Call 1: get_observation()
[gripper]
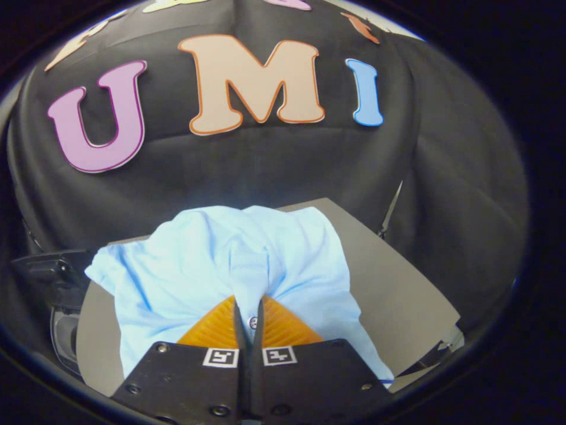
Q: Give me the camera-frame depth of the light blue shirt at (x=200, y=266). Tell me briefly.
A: It's about 5.8 in away.
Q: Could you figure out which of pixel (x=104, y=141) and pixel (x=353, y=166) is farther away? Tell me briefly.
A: Pixel (x=353, y=166) is further.
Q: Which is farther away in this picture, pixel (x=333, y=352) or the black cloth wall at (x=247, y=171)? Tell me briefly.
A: the black cloth wall at (x=247, y=171)
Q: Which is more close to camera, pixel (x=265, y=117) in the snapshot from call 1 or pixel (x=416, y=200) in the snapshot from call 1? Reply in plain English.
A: Pixel (x=265, y=117) in the snapshot from call 1, by the look of it.
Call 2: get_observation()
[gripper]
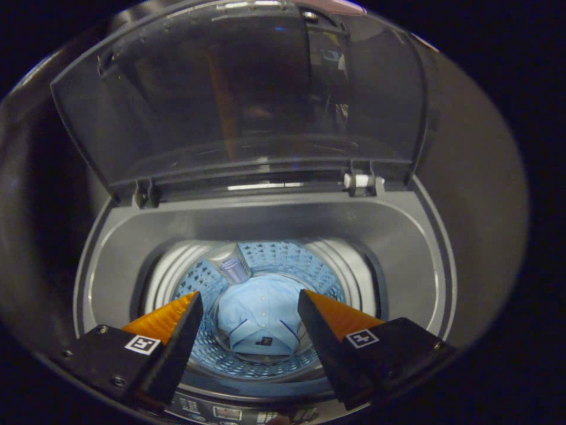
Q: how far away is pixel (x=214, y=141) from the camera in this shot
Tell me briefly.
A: It's about 6.9 in away.
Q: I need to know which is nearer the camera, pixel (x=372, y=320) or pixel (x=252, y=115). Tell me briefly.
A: Pixel (x=372, y=320), by the look of it.
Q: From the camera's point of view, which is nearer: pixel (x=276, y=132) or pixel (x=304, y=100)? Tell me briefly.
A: It's pixel (x=304, y=100).
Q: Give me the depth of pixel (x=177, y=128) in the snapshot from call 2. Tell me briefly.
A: It's roughly 6.0 in from the lens.
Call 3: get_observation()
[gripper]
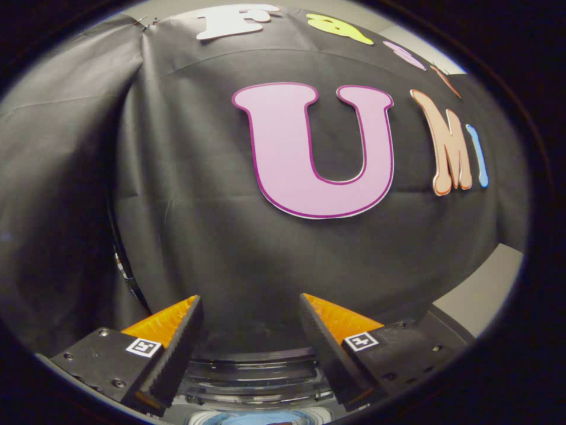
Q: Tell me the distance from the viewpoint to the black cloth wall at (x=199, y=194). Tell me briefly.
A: The depth is 12.6 in.
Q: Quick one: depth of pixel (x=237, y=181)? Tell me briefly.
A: About 12.8 in from the camera.
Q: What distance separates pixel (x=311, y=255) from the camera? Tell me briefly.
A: That's 14.1 in.
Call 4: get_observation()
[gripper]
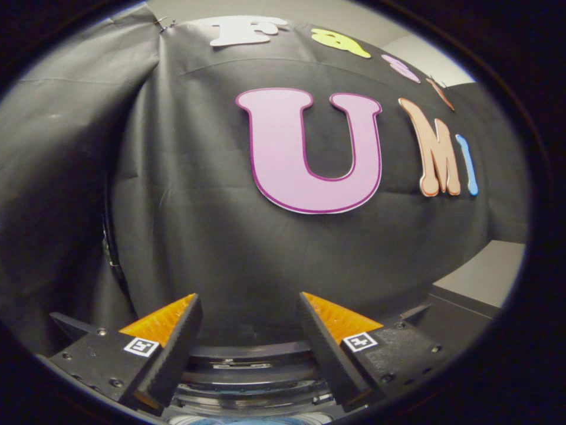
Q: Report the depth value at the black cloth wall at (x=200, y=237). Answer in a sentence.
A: The camera is 12.8 in from the black cloth wall at (x=200, y=237).
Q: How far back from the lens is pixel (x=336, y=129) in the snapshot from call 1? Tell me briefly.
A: It's 19.1 in away.
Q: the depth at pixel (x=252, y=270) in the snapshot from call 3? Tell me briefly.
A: About 13.9 in.
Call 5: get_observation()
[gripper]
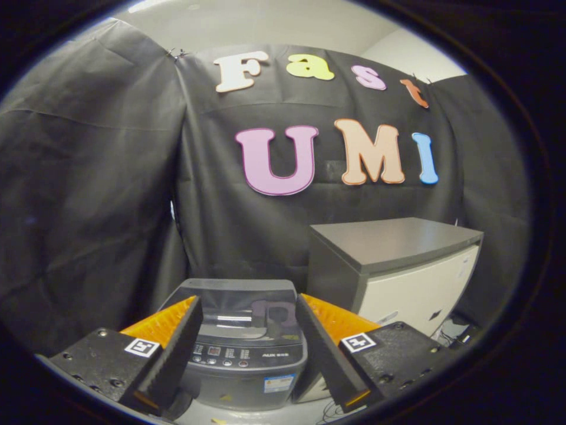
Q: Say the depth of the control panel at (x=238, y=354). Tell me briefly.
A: Estimated at 10.3 in.
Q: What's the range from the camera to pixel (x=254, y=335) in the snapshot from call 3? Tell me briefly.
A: It's 14.5 in away.
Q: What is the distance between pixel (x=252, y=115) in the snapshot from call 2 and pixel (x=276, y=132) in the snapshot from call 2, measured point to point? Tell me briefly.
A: Around 1.2 in, point to point.
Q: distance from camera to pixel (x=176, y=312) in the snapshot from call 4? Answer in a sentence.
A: The camera is 3.8 in from pixel (x=176, y=312) in the snapshot from call 4.
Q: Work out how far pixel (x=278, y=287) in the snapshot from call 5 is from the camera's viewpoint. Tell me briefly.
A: It's 20.4 in away.
